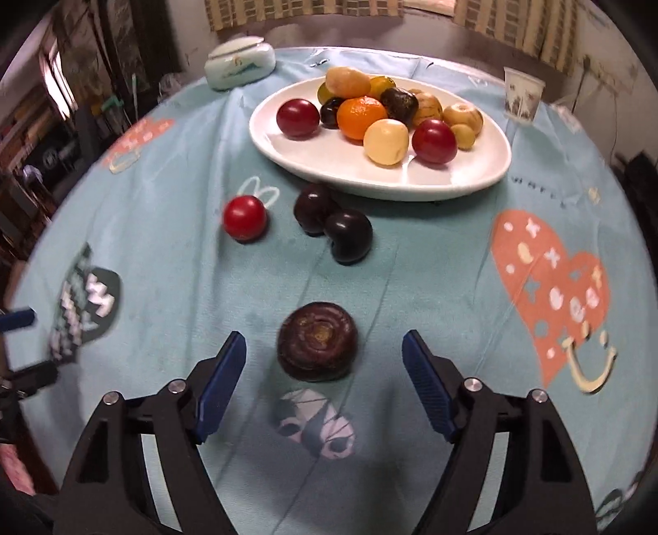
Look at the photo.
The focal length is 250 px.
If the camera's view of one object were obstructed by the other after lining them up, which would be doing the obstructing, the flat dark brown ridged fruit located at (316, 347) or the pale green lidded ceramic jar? The flat dark brown ridged fruit
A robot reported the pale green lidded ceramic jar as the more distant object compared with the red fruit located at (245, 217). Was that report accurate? Yes
